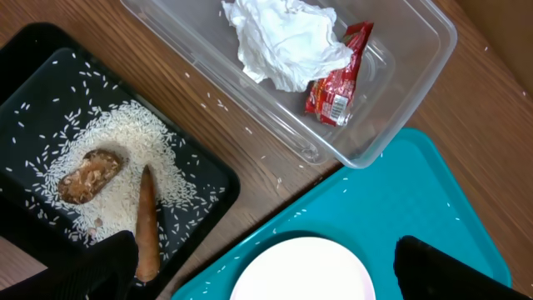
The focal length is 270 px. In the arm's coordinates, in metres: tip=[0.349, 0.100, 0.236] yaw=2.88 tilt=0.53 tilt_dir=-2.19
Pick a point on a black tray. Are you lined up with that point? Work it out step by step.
Black tray: pixel (33, 58)
Where the gripper would land: (227, 185)
Gap right in the image ≈ -0.207 m
Gap up in the image ≈ 0.137 m
Image right, in the arm's axes = (cos(yaw), sin(yaw)) = (cos(2.88), sin(2.88)) = (-0.966, 0.259)
Image up, in the arm's axes = (-sin(yaw), cos(yaw)) = (-0.259, -0.966)
Move = gap right × image right + gap up × image up = -0.207 × (-0.966, 0.259) + 0.137 × (-0.259, -0.966) = (0.164, -0.186) m
New position = tip + move = (0.349, 0.100) + (0.164, -0.186) = (0.513, -0.086) m
Length of the move = √(0.164² + (-0.186)²) = 0.248 m
Lined up (within 0.02 m)? 0.248 ≥ 0.02, so no
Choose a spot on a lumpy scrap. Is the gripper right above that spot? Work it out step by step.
Lumpy scrap: pixel (90, 173)
Where the gripper would land: (227, 185)
Gap right in the image ≈ -0.143 m
Gap up in the image ≈ 0.015 m
Image right, in the arm's axes = (cos(yaw), sin(yaw)) = (cos(2.88), sin(2.88)) = (-0.966, 0.259)
Image up, in the arm's axes = (-sin(yaw), cos(yaw)) = (-0.259, -0.966)
Move = gap right × image right + gap up × image up = -0.143 × (-0.966, 0.259) + 0.015 × (-0.259, -0.966) = (0.134, -0.052) m
New position = tip + move = (0.349, 0.100) + (0.134, -0.052) = (0.483, 0.048) m
Length of the move = √(0.134² + (-0.052)²) = 0.144 m
Lined up (within 0.02 m)? 0.144 ≥ 0.02, so no
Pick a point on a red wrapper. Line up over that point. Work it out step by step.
Red wrapper: pixel (337, 79)
Where the gripper would land: (227, 185)
Gap right in the image ≈ 0.131 m
Gap up in the image ≈ 0.130 m
Image right, in the arm's axes = (cos(yaw), sin(yaw)) = (cos(2.88), sin(2.88)) = (-0.966, 0.259)
Image up, in the arm's axes = (-sin(yaw), cos(yaw)) = (-0.259, -0.966)
Move = gap right × image right + gap up × image up = 0.131 × (-0.966, 0.259) + 0.130 × (-0.259, -0.966) = (-0.160, -0.092) m
New position = tip + move = (0.349, 0.100) + (-0.160, -0.092) = (0.189, 0.008) m
Length of the move = √((-0.160)² + (-0.092)²) = 0.185 m
Lined up already (within 0.02 m)? 0.185 ≥ 0.02, so no
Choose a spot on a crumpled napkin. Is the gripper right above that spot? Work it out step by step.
Crumpled napkin: pixel (283, 42)
Where the gripper would land: (227, 185)
Gap right in the image ≈ 0.057 m
Gap up in the image ≈ 0.162 m
Image right, in the arm's axes = (cos(yaw), sin(yaw)) = (cos(2.88), sin(2.88)) = (-0.966, 0.259)
Image up, in the arm's axes = (-sin(yaw), cos(yaw)) = (-0.259, -0.966)
Move = gap right × image right + gap up × image up = 0.057 × (-0.966, 0.259) + 0.162 × (-0.259, -0.966) = (-0.097, -0.142) m
New position = tip + move = (0.349, 0.100) + (-0.097, -0.142) = (0.252, -0.042) m
Length of the move = √((-0.097)² + (-0.142)²) = 0.172 m
Lined up (within 0.02 m)? 0.172 ≥ 0.02, so no
